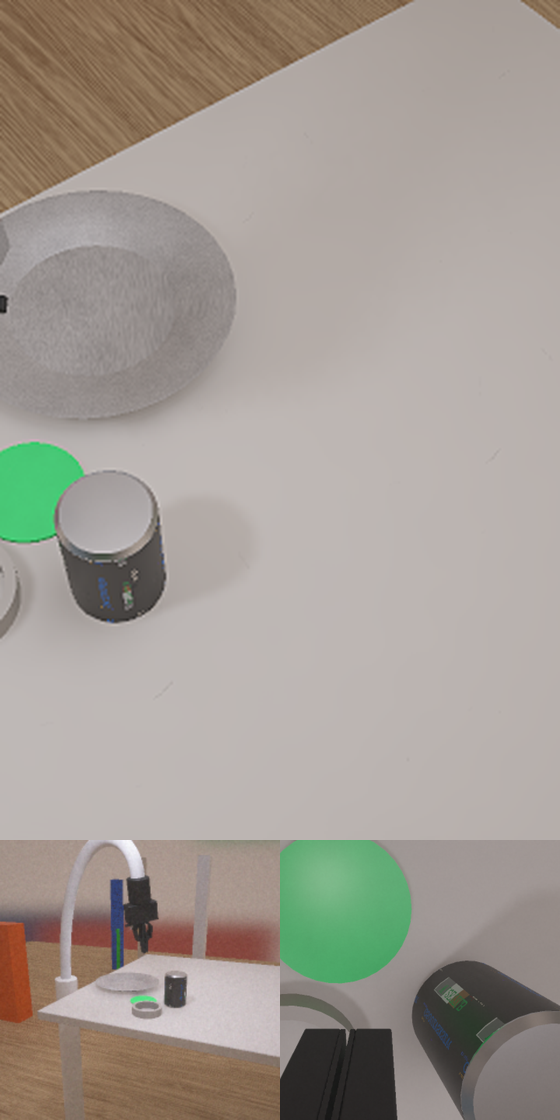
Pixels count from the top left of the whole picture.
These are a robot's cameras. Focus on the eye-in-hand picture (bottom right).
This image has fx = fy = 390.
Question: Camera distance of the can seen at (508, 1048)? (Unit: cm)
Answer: 16.9 cm

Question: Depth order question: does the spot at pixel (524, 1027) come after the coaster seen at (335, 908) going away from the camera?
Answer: no

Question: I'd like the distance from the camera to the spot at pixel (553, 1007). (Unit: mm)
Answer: 180 mm

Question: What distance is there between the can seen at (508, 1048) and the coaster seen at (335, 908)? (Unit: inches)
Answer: 5.3 in

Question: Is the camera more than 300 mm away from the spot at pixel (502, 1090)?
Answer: no

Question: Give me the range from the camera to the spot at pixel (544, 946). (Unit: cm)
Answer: 28.5 cm

